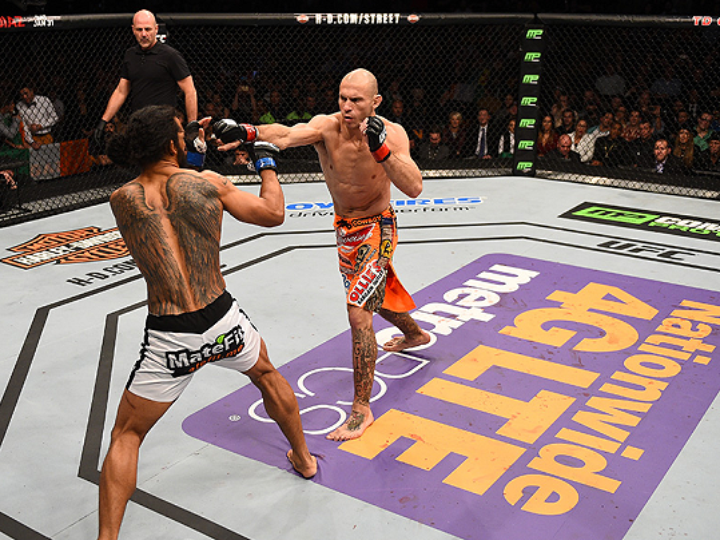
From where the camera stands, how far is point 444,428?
3236 millimetres

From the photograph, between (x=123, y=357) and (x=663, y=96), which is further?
(x=663, y=96)

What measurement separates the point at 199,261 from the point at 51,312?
232 centimetres

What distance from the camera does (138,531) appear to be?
2571mm

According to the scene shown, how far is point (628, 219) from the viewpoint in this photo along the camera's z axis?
611 centimetres

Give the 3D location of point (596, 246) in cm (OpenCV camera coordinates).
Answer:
(161, -16, 548)

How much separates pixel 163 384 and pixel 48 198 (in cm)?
462

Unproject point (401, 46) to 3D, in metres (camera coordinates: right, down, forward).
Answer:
(0.48, -2.58, 9.26)

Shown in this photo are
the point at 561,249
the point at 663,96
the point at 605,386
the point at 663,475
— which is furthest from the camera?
the point at 663,96

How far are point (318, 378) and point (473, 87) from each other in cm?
562

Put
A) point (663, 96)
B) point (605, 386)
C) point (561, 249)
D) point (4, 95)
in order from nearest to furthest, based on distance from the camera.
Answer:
point (605, 386) → point (561, 249) → point (4, 95) → point (663, 96)

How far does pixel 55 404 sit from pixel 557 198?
15.0ft

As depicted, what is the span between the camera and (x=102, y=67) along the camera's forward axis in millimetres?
8077

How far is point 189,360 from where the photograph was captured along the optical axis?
7.72 ft

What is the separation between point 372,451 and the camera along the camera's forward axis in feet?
10.1

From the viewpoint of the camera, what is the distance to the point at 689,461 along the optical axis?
3023 millimetres

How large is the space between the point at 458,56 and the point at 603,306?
5.29 meters

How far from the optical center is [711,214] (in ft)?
20.6

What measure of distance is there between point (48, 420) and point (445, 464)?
1625 millimetres

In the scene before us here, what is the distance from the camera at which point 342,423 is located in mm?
3275

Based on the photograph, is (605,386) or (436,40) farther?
(436,40)

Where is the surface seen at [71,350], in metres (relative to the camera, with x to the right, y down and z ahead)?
(-1.41, 0.40, 3.88)
